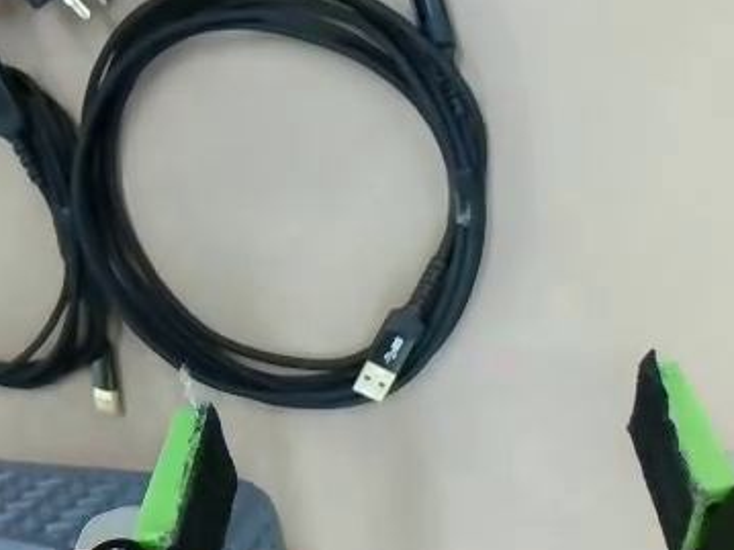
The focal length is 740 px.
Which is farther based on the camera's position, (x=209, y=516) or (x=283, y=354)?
(x=283, y=354)

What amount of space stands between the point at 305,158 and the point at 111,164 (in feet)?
0.272

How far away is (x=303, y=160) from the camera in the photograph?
276mm

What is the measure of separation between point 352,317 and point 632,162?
0.396 ft

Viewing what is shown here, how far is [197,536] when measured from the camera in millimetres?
115

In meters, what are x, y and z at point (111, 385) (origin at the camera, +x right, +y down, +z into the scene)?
(-0.114, 0.051, 0.317)

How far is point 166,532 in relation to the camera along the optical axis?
0.344ft

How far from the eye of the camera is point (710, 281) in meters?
0.254

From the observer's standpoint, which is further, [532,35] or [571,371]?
[571,371]

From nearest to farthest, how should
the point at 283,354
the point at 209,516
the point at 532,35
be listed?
the point at 209,516 → the point at 532,35 → the point at 283,354

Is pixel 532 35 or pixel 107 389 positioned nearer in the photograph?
pixel 532 35

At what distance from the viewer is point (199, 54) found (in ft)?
0.895

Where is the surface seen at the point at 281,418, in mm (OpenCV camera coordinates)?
(-36, 60, 307)

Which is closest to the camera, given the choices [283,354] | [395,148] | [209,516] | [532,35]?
[209,516]

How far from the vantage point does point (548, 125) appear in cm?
25.3

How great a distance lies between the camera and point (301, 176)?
0.278 meters

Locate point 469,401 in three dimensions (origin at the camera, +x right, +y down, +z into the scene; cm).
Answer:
(4.0, 5.0, 28.7)

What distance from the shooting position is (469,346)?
28.1 cm

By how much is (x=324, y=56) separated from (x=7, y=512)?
0.240 metres

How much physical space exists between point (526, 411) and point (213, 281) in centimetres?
13.5

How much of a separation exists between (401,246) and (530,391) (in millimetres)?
75

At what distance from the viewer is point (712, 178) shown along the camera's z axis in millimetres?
245

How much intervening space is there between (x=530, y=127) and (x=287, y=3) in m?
0.097
